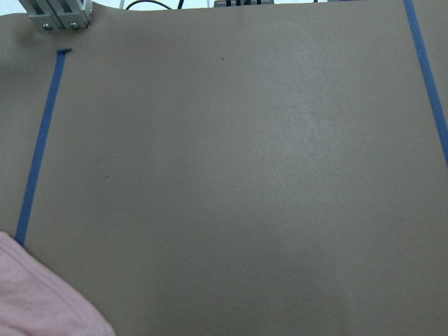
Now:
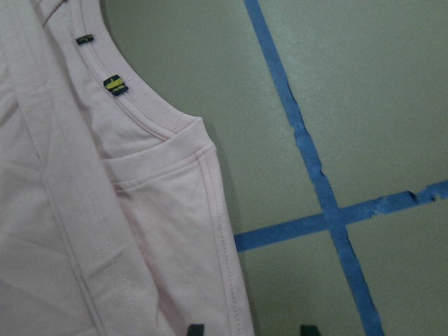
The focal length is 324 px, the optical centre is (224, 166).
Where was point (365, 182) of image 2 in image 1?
out of view
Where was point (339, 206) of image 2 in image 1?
out of view
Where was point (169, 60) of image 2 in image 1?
out of view
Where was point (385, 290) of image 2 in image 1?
out of view
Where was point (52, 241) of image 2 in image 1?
out of view
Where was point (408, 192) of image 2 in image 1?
out of view
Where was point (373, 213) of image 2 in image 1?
out of view
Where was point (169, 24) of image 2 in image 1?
out of view
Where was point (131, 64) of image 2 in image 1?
out of view
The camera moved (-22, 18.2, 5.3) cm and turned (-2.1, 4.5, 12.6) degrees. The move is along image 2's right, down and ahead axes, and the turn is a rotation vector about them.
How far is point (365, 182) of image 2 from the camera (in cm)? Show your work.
Match in image 1: out of view, so can't triangulate
Depth ≈ 19.1 cm
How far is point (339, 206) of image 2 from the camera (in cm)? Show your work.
Match in image 1: out of view, so can't triangulate
Depth ≈ 18.8 cm
